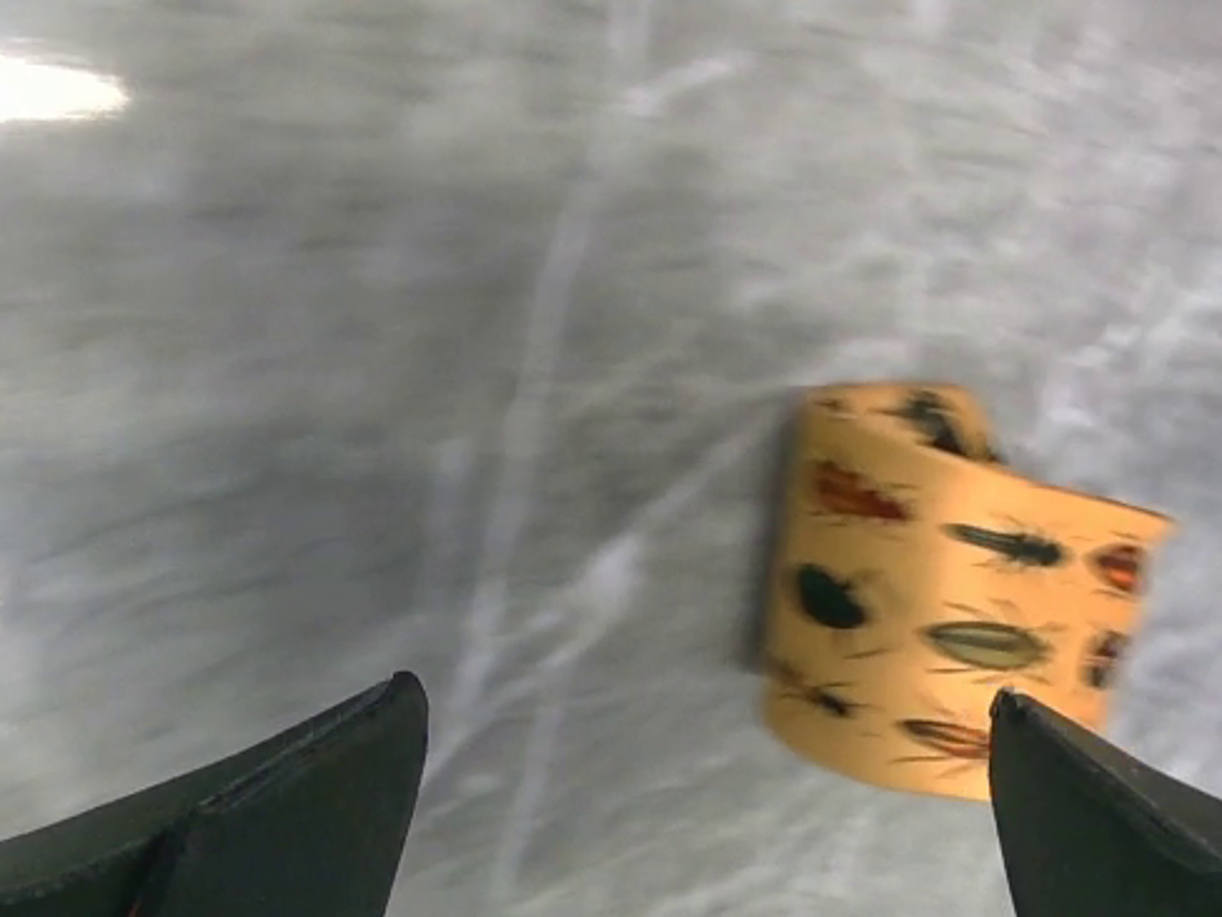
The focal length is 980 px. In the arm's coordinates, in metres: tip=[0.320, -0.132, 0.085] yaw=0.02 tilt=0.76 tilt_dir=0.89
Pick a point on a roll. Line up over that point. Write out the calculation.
Roll: pixel (942, 580)
Where the gripper would land: (536, 578)
Error right in the image ~ 0.062 m
Error up in the image ~ 0.007 m
Image right, in the arm's axes = (cos(yaw), sin(yaw)) = (cos(0.02), sin(0.02)) = (1.000, 0.020)
Image up, in the arm's axes = (-sin(yaw), cos(yaw)) = (-0.020, 1.000)
Move = error right * image right + error up * image up = 0.062 * (1.000, 0.020) + 0.007 * (-0.020, 1.000) = (0.062, 0.008) m
Target = tip + move = (0.320, -0.132) + (0.062, 0.008) = (0.382, -0.124) m
Distance to move = sqrt(0.062**2 + 0.008**2) = 0.063 m
Already lined up (within 0.02 m)? 0.063 >= 0.02, so no
